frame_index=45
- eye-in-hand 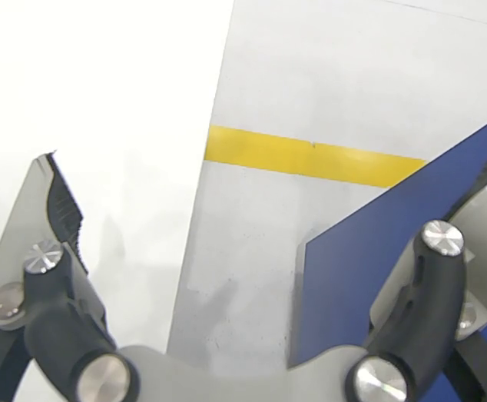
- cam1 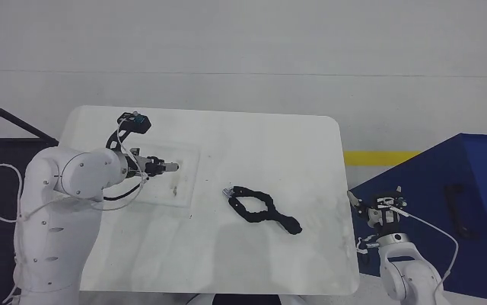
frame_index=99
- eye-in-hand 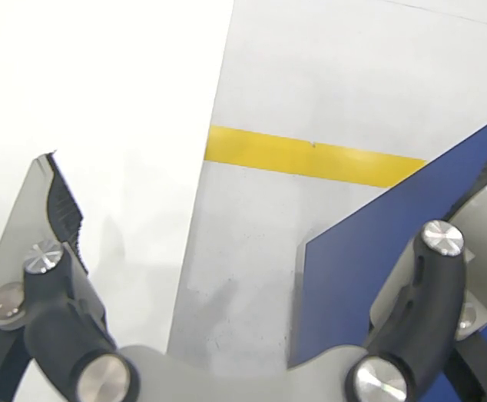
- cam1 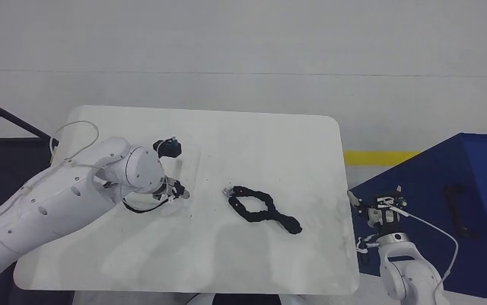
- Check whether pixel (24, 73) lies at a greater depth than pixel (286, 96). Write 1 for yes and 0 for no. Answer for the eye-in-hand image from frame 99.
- 0
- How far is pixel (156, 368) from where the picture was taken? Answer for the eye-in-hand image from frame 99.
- 69 mm
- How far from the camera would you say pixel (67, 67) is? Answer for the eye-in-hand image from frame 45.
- 240 mm
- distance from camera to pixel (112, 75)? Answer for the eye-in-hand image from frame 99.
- 243 mm
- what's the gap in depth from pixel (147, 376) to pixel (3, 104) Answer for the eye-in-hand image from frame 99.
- 158 mm
